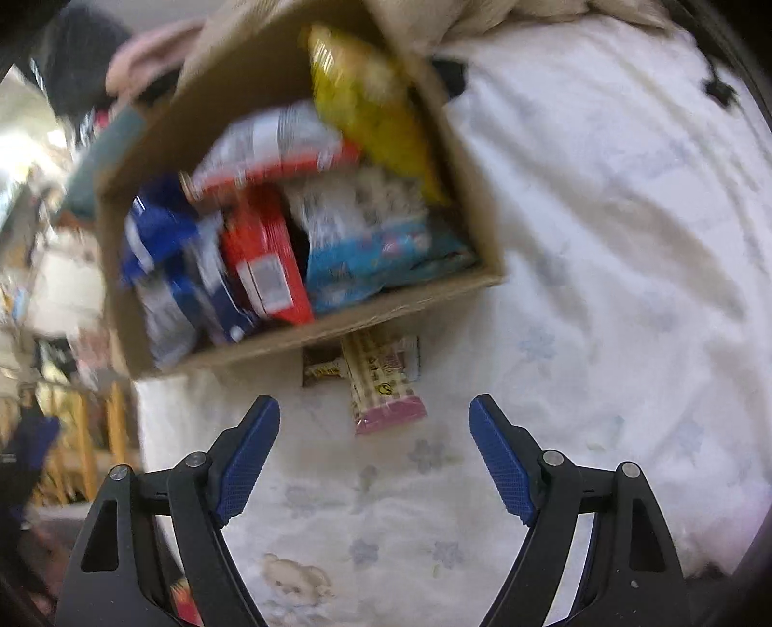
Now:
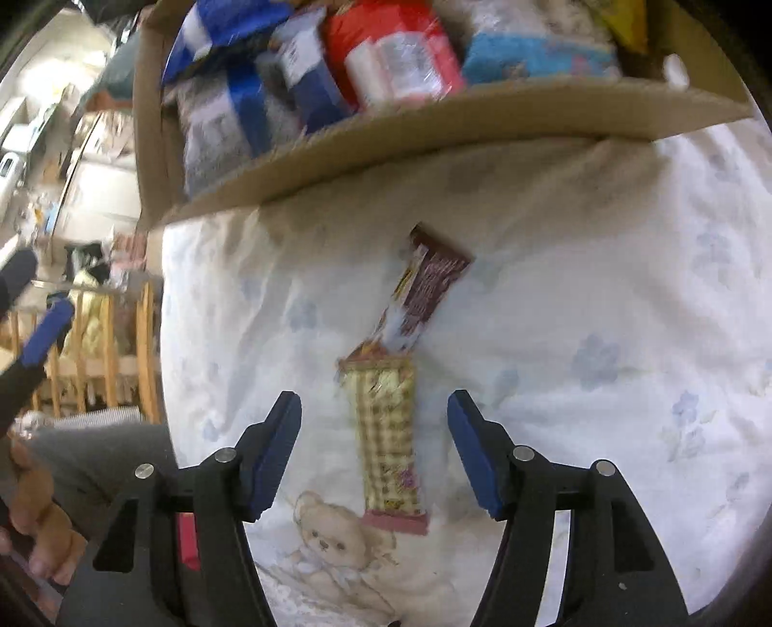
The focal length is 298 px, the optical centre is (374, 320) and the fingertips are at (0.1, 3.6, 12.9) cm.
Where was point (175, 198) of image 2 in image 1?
[147, 361]
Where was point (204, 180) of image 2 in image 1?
[165, 348]
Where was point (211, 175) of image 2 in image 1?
[169, 346]
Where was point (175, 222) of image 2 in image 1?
[151, 379]
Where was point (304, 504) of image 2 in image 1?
[267, 561]
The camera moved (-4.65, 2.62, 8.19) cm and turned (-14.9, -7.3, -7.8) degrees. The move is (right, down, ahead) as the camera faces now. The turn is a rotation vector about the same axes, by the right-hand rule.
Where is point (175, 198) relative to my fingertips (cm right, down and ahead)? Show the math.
Match in image 1: (147, 361)
Lens distortion: too large to triangulate
Estimated depth ≈ 14.9 cm
Right of the camera ≈ -12.8 cm
Down from the camera ≈ -7.9 cm
Offset = (right, down, depth) - fingertips = (-12.8, -7.9, 14.9) - (0.1, 3.6, 12.9) = (-12.9, -11.5, 2.0) cm
Would closing now pinch that exact spot? no
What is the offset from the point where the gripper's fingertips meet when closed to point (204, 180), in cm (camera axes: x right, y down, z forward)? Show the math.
Match in image 1: (165, 348)
Lens distortion: too large to triangulate
Estimated depth ≈ 13.9 cm
Right of the camera ≈ -9.9 cm
Down from the camera ≈ -8.2 cm
Offset = (right, down, depth) - fingertips = (-9.9, -8.2, 13.9) - (0.1, 3.6, 12.9) = (-10.0, -11.8, 1.0) cm
Would closing now pinch that exact spot? no
